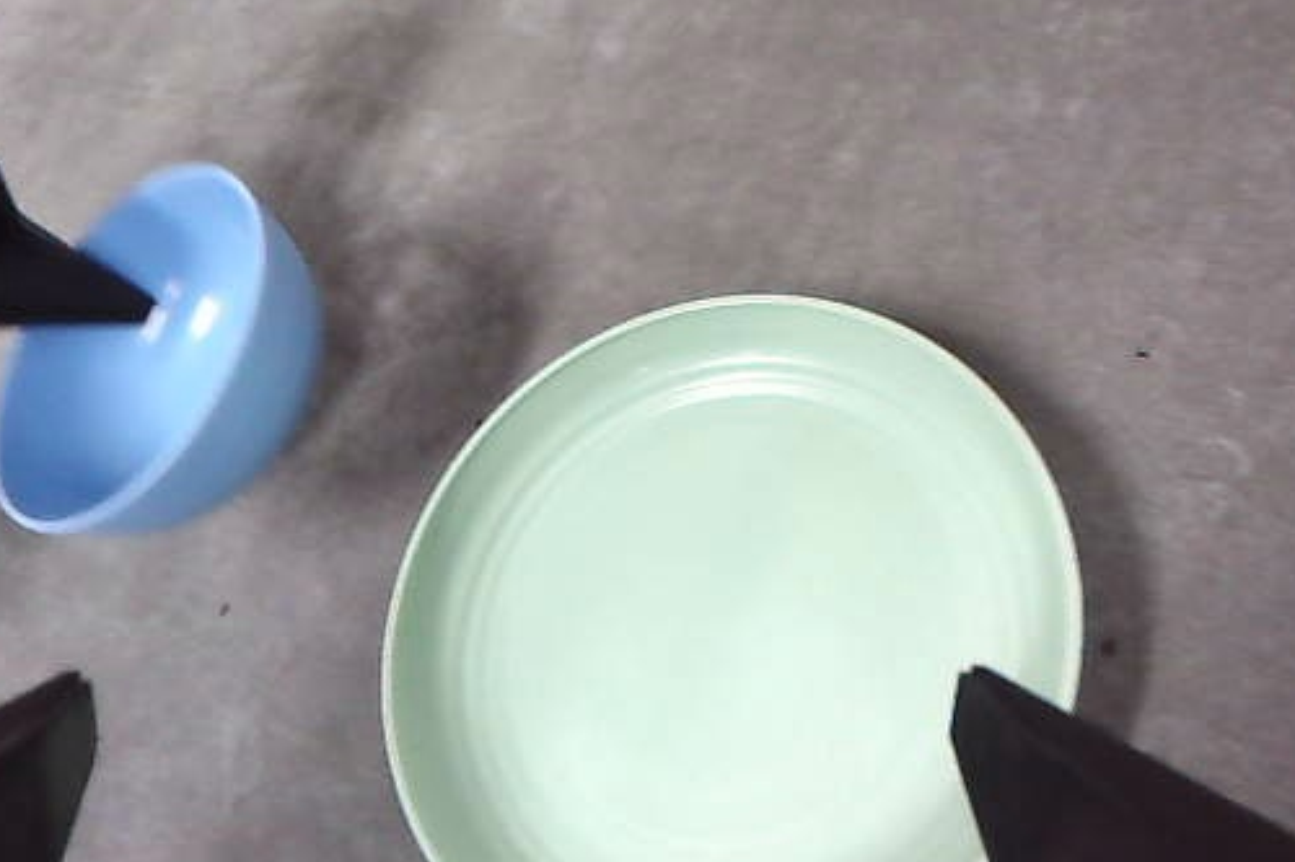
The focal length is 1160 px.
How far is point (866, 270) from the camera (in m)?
0.371
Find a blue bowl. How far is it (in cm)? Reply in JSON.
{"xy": [130, 428], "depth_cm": 46.5}
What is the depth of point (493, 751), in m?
0.350
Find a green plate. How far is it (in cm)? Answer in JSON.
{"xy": [705, 578], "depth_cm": 34.6}
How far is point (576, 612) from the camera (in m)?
0.360
